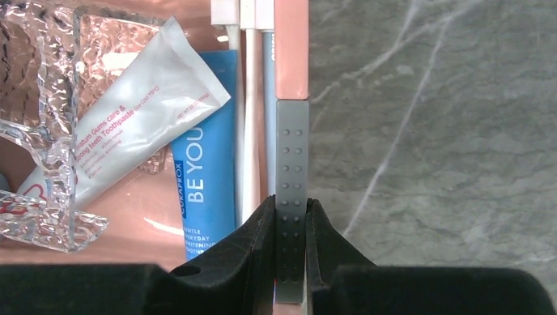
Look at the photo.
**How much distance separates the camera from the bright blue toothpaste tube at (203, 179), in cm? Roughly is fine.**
19 cm or so.

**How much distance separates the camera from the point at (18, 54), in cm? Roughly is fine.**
21 cm or so.

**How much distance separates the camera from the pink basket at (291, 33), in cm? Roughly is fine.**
11 cm or so.

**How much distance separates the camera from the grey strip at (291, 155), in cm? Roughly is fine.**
12 cm or so.

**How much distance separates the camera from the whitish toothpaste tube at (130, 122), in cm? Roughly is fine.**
18 cm or so.

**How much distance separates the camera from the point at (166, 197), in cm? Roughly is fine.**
22 cm or so.

